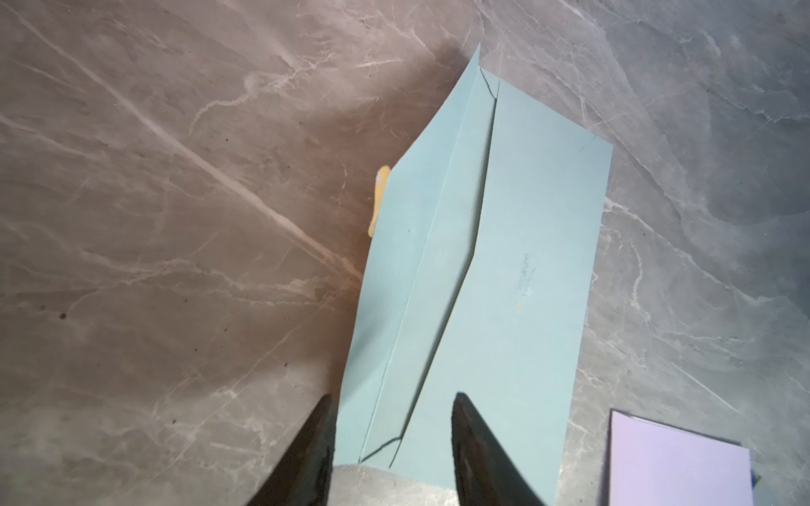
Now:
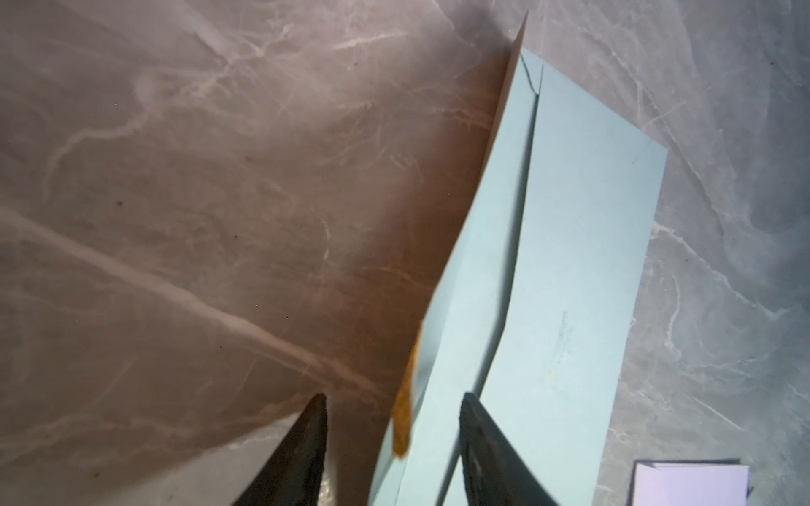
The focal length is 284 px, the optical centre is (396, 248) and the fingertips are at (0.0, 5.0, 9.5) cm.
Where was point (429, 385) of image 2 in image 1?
[411, 292]
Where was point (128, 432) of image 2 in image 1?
[208, 277]
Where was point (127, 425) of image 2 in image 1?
[208, 272]
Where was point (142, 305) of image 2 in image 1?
[229, 199]
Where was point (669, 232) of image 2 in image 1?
[623, 208]
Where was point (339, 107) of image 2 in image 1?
[358, 99]
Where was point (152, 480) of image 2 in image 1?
[216, 314]
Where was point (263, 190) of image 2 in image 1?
[308, 141]
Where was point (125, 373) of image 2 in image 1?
[213, 239]
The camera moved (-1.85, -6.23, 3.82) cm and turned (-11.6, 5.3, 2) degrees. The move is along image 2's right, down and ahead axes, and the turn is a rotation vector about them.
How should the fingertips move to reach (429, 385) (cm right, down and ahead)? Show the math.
Same point in image 1: (411, 292)
Lens distortion: small
Corrected for the turn = (411, 292) rotated by (11.6, -5.3, -2) degrees = (385, 234)
Disparity in y = 234 − 385 = -151 px
Pixels from centre = 234 − 248 = -14 px
Depth = (focal length × move down − pixels from centre × move ahead) / disparity = (284 × (-6.23) − (-14) × 3.82) / (-151) = (-1769.32 − (-53.48)) / (-151) = -1715.84 / (-151) = 11.4 cm
Right of the camera ≈ 1.3 cm
Down from the camera ≈ 5.2 cm
From the fingertips = (right, down, depth) − fingertips = (1.3, 5.2, 11.4) − (0.0, 5.0, 9.5) = (1.3, 0.2, 1.9) cm
Is that point where the fingertips would close? no
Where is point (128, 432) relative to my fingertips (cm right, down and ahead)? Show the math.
Same point in image 1: (208, 277)
Lens distortion: small
Corrected for the turn = (208, 277) rotated by (11.6, -5.3, -2) degrees = (168, 227)
Disparity in y = 227 − 432 = -205 px
Pixels from centre = 227 − 248 = -21 px
Depth = (focal length × move down − pixels from centre × move ahead) / disparity = (284 × (-6.23) − (-21) × 3.82) / (-205) = (-1769.32 − (-80.22)) / (-205) = -1689.1 / (-205) = 8.2 cm
Right of the camera ≈ -7.8 cm
Down from the camera ≈ 5.0 cm
From the fingertips = (right, down, depth) − fingertips = (-7.8, 5.0, 8.2) − (0.0, 5.0, 9.5) = (-7.8, 0.0, -1.3) cm
Is that point where the fingertips would close? no
